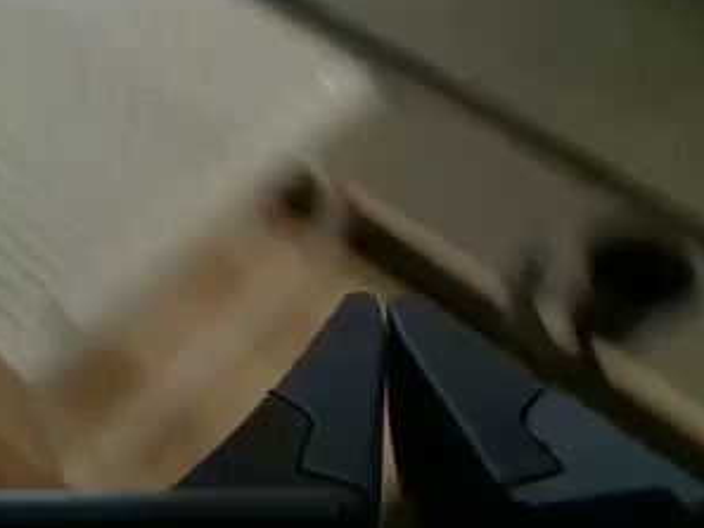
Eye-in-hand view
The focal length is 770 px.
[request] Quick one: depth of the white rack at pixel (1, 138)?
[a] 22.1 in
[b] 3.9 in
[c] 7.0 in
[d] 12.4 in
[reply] d
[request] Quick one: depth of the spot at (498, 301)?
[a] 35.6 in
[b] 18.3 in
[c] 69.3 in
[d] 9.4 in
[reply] b
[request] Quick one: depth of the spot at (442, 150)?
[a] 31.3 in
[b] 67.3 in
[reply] b
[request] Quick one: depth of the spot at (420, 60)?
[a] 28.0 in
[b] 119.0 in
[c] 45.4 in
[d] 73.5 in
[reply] d
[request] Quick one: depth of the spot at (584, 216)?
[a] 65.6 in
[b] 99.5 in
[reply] a
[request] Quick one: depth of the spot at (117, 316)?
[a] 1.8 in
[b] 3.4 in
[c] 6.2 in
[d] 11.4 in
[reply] d
